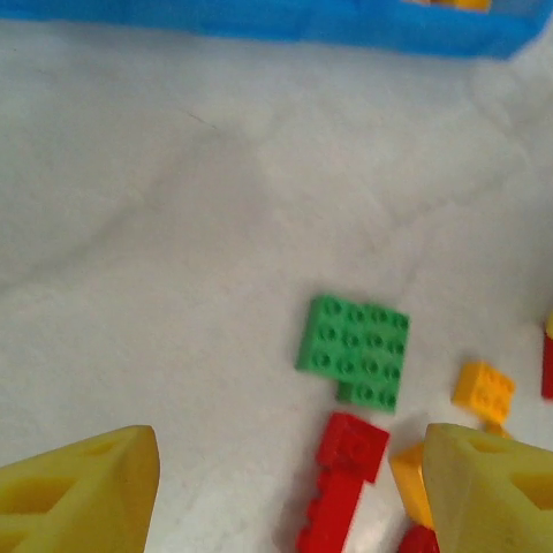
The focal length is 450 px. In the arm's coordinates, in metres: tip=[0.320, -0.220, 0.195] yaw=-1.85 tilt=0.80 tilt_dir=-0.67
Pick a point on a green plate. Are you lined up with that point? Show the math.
Green plate: at (353, 349)
Going straight down, the gripper lands at: (171, 421)
Error right in the image ≈ 0.102 m
Error up in the image ≈ 0.041 m
Image right, in the arm's axes = (cos(yaw), sin(yaw)) = (cos(-1.85), sin(-1.85)) = (-0.276, -0.961)
Image up, in the arm's axes = (-sin(yaw), cos(yaw)) = (0.961, -0.276)
Move = error right × image right + error up × image up = 0.102 × (-0.276, -0.961) + 0.041 × (0.961, -0.276) = (0.011, -0.109) m
Target = tip + move = (0.320, -0.220) + (0.011, -0.109) = (0.331, -0.329) m
Length of the move = √(0.011² + (-0.109)²) = 0.110 m
Lined up (within 0.02 m)? 0.110 ≥ 0.02, so no
